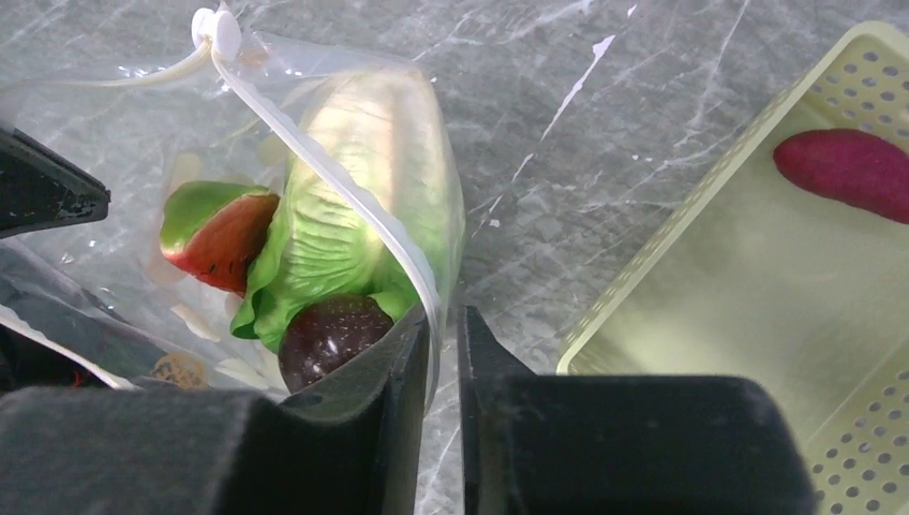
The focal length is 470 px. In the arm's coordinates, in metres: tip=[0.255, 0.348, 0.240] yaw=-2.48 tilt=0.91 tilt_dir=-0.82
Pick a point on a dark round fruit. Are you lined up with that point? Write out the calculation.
Dark round fruit: at (342, 324)
Going straight down, the gripper lands at: (490, 289)
Error right in the image ≈ -0.056 m
Error up in the image ≈ -0.011 m
Image right, in the arm's axes = (cos(yaw), sin(yaw)) = (cos(-2.48), sin(-2.48)) = (-0.789, -0.614)
Image up, in the arm's axes = (-sin(yaw), cos(yaw)) = (0.614, -0.789)
Move = error right × image right + error up × image up = -0.056 × (-0.789, -0.614) + (-0.011) × (0.614, -0.789) = (0.037, 0.043) m
New position = tip + move = (0.255, 0.348) + (0.037, 0.043) = (0.292, 0.391) m
Length of the move = √(0.037² + 0.043²) = 0.057 m
Lined up (within 0.02 m)? 0.057 ≥ 0.02, so no
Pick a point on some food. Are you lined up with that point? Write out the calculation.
Food: at (840, 163)
Going straight down, the gripper lands at: (490, 289)
Error right in the image ≈ 0.239 m
Error up in the image ≈ 0.087 m
Image right, in the arm's axes = (cos(yaw), sin(yaw)) = (cos(-2.48), sin(-2.48)) = (-0.789, -0.614)
Image up, in the arm's axes = (-sin(yaw), cos(yaw)) = (0.614, -0.789)
Move = error right × image right + error up × image up = 0.239 × (-0.789, -0.614) + 0.087 × (0.614, -0.789) = (-0.135, -0.215) m
New position = tip + move = (0.255, 0.348) + (-0.135, -0.215) = (0.120, 0.133) m
Length of the move = √((-0.135)² + (-0.215)²) = 0.254 m
Lined up (within 0.02 m)? 0.254 ≥ 0.02, so no
